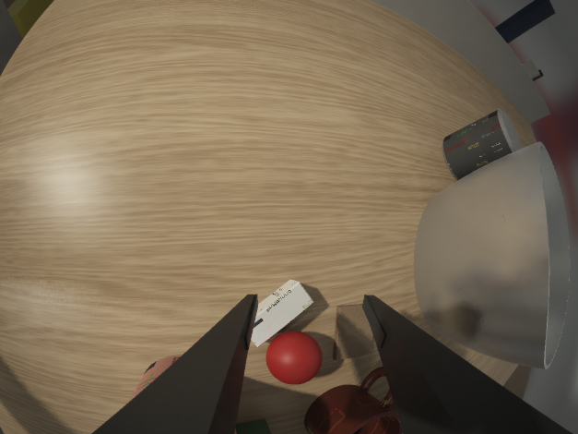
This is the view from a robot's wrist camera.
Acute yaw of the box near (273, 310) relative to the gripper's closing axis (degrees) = 38
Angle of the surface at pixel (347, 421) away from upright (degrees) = 0
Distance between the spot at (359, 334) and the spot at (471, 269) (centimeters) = 11.5
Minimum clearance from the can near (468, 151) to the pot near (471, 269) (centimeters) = 0.6
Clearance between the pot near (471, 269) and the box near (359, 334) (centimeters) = 6.0
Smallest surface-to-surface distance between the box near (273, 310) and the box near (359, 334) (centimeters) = 3.2
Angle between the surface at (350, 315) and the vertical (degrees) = 90
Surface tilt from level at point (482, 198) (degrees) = 86
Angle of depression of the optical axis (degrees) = 70
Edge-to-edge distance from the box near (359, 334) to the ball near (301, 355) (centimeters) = 2.6
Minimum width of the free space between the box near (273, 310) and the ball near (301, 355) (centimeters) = 0.4
